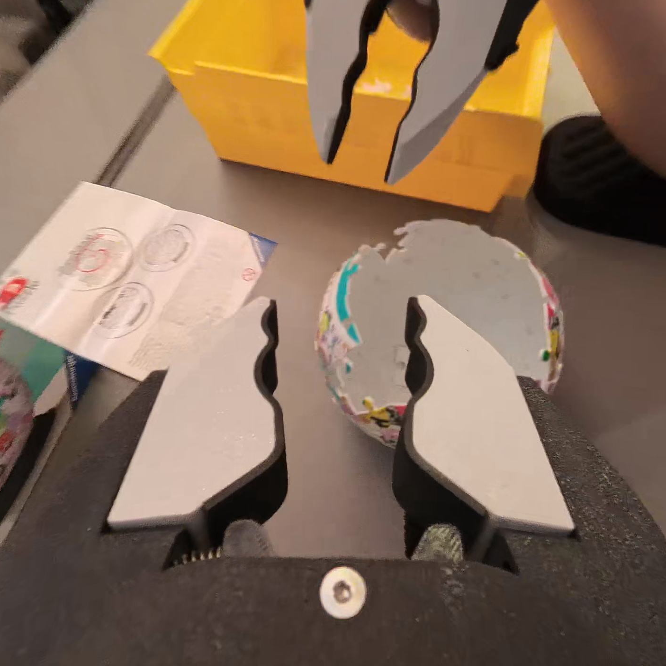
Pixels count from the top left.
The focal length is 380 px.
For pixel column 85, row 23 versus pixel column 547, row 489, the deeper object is pixel column 85, row 23.
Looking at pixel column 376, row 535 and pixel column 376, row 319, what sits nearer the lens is pixel column 376, row 319.
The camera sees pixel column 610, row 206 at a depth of 0.301 m.
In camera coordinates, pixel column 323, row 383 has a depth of 0.281 m.
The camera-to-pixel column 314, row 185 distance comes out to 0.354 m.
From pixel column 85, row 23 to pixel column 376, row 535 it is 0.658 m.
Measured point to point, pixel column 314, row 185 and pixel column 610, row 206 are 0.252 m apart.
